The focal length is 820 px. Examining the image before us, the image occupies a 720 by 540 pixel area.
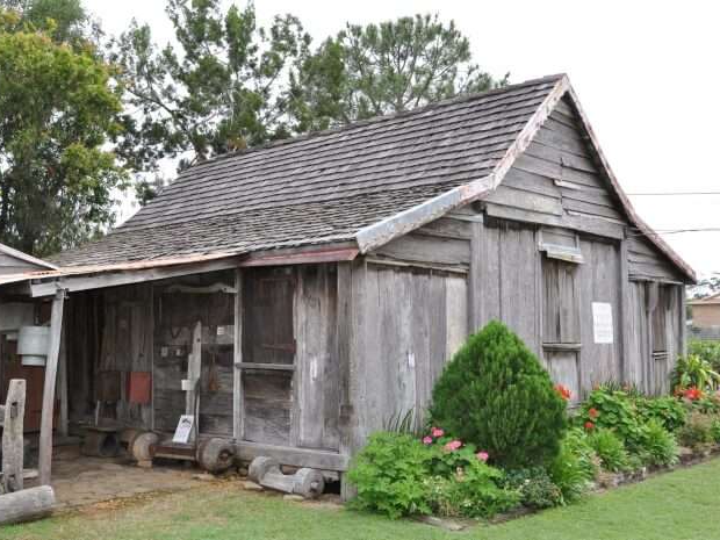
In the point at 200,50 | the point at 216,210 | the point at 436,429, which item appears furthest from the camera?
the point at 200,50

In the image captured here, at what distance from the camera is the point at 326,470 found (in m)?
8.98

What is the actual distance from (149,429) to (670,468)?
710cm

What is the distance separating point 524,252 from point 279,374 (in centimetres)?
393

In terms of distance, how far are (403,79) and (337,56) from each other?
271 cm

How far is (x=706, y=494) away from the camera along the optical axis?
361 inches

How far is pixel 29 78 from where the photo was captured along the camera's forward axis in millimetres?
19736

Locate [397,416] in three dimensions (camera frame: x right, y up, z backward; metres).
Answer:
(0.42, -1.64, -9.16)

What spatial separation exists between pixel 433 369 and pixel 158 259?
3.70 meters

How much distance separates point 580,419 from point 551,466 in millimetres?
3076

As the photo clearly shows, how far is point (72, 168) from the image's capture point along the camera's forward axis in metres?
20.7

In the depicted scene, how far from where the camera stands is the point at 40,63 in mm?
19706

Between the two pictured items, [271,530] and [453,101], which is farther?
[453,101]

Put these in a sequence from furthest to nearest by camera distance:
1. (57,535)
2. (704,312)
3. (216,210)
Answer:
(704,312)
(216,210)
(57,535)

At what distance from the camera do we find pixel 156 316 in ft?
37.8

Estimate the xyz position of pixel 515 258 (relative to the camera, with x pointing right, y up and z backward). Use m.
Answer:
(2.12, 0.16, -11.18)

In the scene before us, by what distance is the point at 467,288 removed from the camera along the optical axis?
10.3m

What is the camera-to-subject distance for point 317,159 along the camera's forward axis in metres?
13.6

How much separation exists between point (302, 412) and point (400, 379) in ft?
3.92

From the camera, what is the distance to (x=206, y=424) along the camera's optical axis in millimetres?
10637

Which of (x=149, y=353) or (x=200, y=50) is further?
(x=200, y=50)

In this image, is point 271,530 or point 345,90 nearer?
point 271,530

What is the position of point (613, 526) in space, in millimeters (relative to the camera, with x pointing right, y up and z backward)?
(2354, -2381, -7599)
